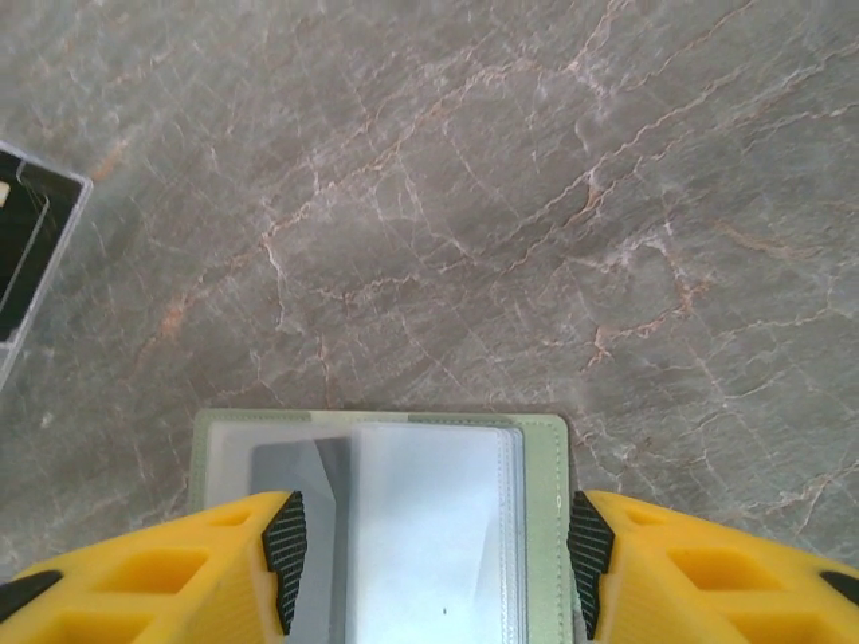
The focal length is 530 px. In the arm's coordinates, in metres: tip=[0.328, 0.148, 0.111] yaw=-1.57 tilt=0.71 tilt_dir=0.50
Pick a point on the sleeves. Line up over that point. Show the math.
Sleeves: at (430, 497)
Spot straight below the gripper: (538, 459)
Offset right in the image ≈ -0.039 m
Offset up in the image ≈ -0.014 m
Image right, in the arm's axes = (cos(yaw), sin(yaw)) = (cos(-1.57), sin(-1.57)) = (0.001, -1.000)
Image up, in the arm's axes = (-sin(yaw), cos(yaw)) = (1.000, 0.001)
Move = offset right · image right + offset up · image up = -0.039 · (0.001, -1.000) + (-0.014) · (1.000, 0.001) = (-0.014, 0.039) m
Goal = tip + move = (0.328, 0.148) + (-0.014, 0.039) = (0.314, 0.187) m
Length of the move = √((-0.014)² + 0.039²) = 0.041 m
Lined up before the move (within 0.02 m)? 0.041 ≥ 0.02, so no
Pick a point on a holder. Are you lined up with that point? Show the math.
Holder: at (544, 510)
Spot straight below the gripper: (538, 459)
Offset right in the image ≈ 0.001 m
Offset up in the image ≈ -0.016 m
Image right, in the arm's axes = (cos(yaw), sin(yaw)) = (cos(-1.57), sin(-1.57)) = (0.001, -1.000)
Image up, in the arm's axes = (-sin(yaw), cos(yaw)) = (1.000, 0.001)
Move = offset right · image right + offset up · image up = 0.001 · (0.001, -1.000) + (-0.016) · (1.000, 0.001) = (-0.016, -0.001) m
Goal = tip + move = (0.328, 0.148) + (-0.016, -0.001) = (0.312, 0.147) m
Length of the move = √((-0.016)² + (-0.001)²) = 0.016 m
Lined up (within 0.02 m)? 0.016 < 0.02, so yes
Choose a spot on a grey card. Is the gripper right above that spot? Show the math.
Grey card: at (289, 470)
Spot straight below the gripper: (538, 459)
Offset right in the image ≈ -0.098 m
Offset up in the image ≈ -0.007 m
Image right, in the arm's axes = (cos(yaw), sin(yaw)) = (cos(-1.57), sin(-1.57)) = (0.001, -1.000)
Image up, in the arm's axes = (-sin(yaw), cos(yaw)) = (1.000, 0.001)
Move = offset right · image right + offset up · image up = -0.098 · (0.001, -1.000) + (-0.007) · (1.000, 0.001) = (-0.007, 0.098) m
Goal = tip + move = (0.328, 0.148) + (-0.007, 0.098) = (0.321, 0.246) m
Length of the move = √((-0.007)² + 0.098²) = 0.098 m
Lined up (within 0.02 m)? 0.098 ≥ 0.02, so no
